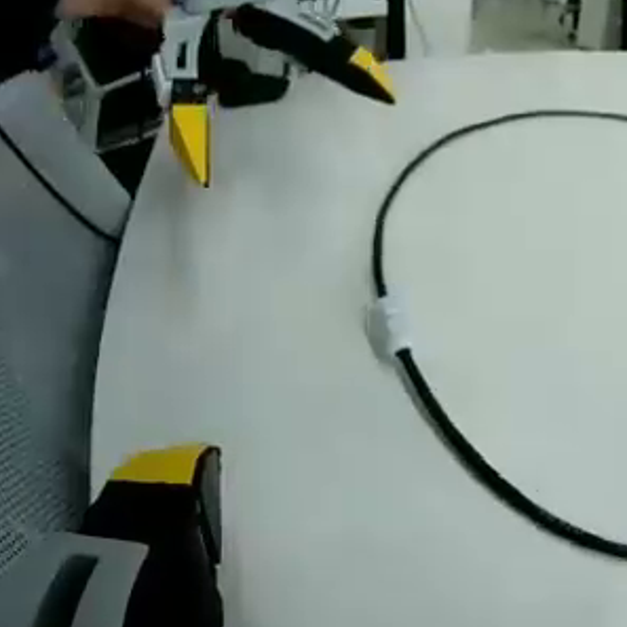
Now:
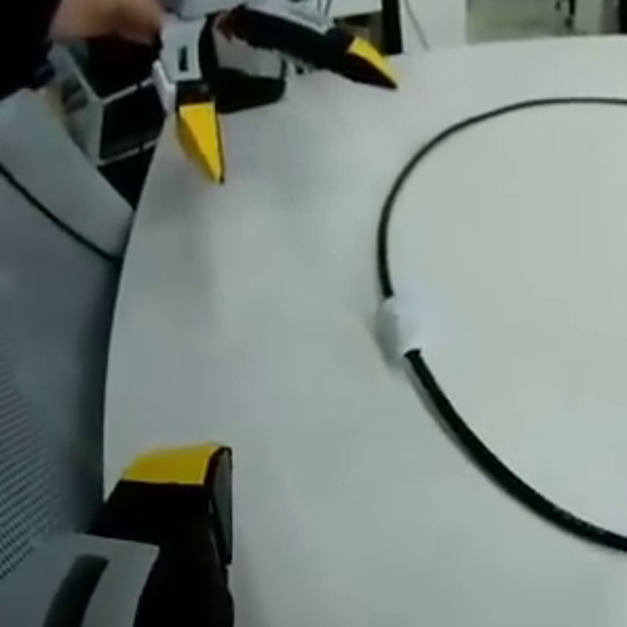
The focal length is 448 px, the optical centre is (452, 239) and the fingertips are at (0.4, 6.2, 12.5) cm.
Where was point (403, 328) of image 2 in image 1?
[395, 327]
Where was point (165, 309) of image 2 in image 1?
[156, 303]
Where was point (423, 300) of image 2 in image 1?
[414, 301]
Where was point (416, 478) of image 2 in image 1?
[404, 478]
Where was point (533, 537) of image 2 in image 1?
[521, 540]
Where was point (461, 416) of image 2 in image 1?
[449, 418]
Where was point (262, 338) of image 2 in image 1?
[253, 334]
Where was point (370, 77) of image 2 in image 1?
[368, 89]
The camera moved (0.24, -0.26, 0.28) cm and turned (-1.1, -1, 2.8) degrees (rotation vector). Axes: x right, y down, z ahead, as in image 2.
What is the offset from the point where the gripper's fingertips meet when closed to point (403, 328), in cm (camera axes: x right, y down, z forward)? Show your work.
Match in image 1: (395, 327)
Lens distortion: small
Without the rotation = (395, 327) rotated by (1.1, 1, -2.8) degrees = (407, 320)
Parallax in y = 320 − 328 = -8 px, too small to triangulate
Depth ≈ 22.1 cm
Right of the camera = (x − centre x) × depth / focal length = (403 − 452) × 22.1 / 448 = -2.4 cm
Down from the camera = (y − centre y) × depth / focal length = (328 − 239) × 22.1 / 448 = 4.4 cm
From the fingertips = (right, down, depth) − fingertips = (-2.4, 4.4, 22.1) − (0.4, 6.2, 12.5) = (-2.8, -1.8, 9.6) cm
Between the fingers? no
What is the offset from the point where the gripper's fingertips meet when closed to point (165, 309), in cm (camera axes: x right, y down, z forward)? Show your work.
Match in image 1: (156, 303)
Lens distortion: too large to triangulate
Depth ≈ 24.0 cm
Right of the camera ≈ -18.2 cm
Down from the camera ≈ 4.5 cm
From the fingertips = (right, down, depth) − fingertips = (-18.2, 4.5, 24.0) − (0.4, 6.2, 12.5) = (-18.6, -1.7, 11.5) cm
Between the fingers? no
